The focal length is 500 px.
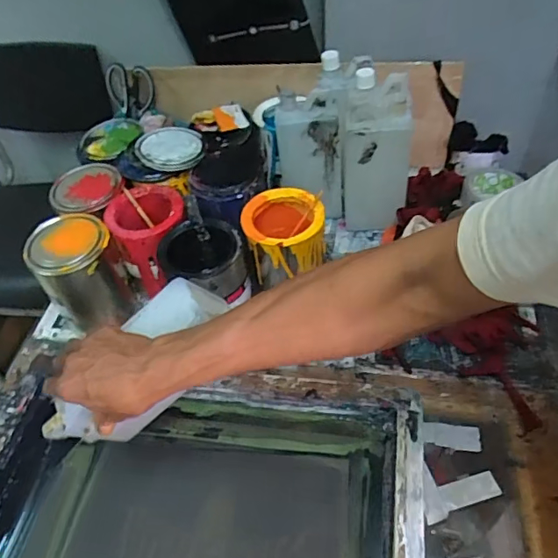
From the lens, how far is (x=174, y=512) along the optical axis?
0.52 m

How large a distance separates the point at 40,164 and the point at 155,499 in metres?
0.87

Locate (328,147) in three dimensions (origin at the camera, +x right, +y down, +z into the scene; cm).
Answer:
(7.4, -19.4, 74.1)

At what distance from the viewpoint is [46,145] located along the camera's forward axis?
1.09 m

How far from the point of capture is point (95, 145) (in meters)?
0.78

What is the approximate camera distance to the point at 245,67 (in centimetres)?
81.8

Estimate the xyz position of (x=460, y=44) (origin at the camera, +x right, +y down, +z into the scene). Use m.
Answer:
(0.437, -0.566, 1.207)

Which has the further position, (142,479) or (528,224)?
(142,479)

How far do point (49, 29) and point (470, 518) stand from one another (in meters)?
1.19

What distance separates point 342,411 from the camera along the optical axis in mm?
584

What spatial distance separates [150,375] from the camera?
0.43m

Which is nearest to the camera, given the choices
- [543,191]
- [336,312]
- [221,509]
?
[543,191]

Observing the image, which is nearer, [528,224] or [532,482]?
[528,224]

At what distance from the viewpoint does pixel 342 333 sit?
41.1 centimetres

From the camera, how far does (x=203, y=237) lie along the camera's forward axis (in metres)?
0.66

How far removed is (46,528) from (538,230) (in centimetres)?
57.6

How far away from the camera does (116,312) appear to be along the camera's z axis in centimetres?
72.6

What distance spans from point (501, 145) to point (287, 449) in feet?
2.00

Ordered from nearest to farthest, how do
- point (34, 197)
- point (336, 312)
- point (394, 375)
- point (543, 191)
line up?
1. point (543, 191)
2. point (336, 312)
3. point (394, 375)
4. point (34, 197)

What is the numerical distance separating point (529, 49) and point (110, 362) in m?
1.25

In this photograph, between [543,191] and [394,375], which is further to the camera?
[394,375]

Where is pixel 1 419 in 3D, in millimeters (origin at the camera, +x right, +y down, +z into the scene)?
(-333, 169, 597)

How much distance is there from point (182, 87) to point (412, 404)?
0.64 m
